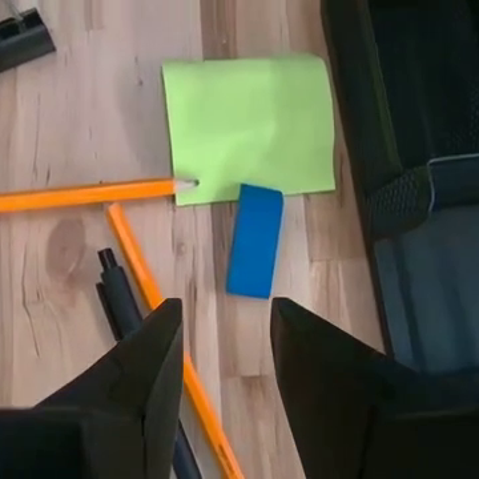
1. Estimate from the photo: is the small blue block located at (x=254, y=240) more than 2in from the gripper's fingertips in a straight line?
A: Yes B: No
A
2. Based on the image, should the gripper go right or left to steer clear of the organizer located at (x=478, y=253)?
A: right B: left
B
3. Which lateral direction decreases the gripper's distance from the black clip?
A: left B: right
A
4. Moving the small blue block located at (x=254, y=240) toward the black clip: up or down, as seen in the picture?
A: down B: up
B
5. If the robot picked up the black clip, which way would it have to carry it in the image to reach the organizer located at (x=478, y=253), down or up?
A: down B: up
A
